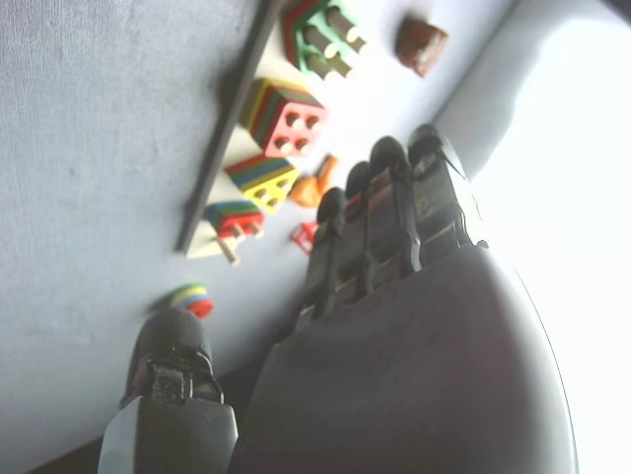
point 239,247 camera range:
35 centimetres
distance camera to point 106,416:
48 centimetres
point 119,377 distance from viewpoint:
41 centimetres
